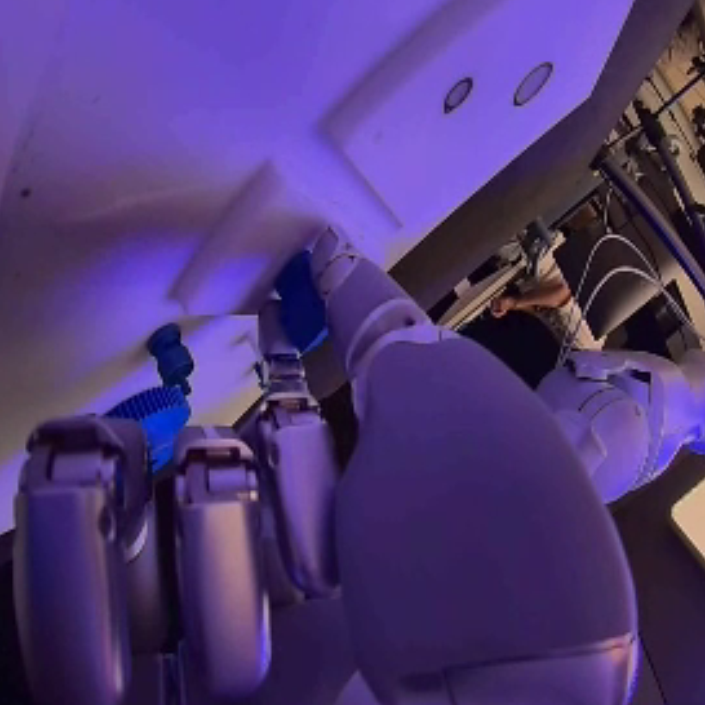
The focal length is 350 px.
> From where the camera stands, is point (269,280) or point (282,132) closer? Tell me briefly.
Point (282,132) sits closer.
> From where the camera stands, is point (311,220) or point (91,215) closer? Tell me briefly.
Point (91,215) sits closer.
> From where the camera stands, is point (45,411) or point (610,215) closer? Tell me briefly.
Point (45,411) sits closer.
> What's the depth of point (574,50) in this frame, in inches? Roughly is fine. Tell me briefly.
5 in from the camera.
> what's the real distance point (91,215) to point (45,411)
Measure in inches. Roughly is fine. Tell me briefly.
Somewhere around 3 in.
> How far is point (574,50) from point (269,280), in inches? Roughly is fine. Tell me briefly.
Around 6 in, point to point.
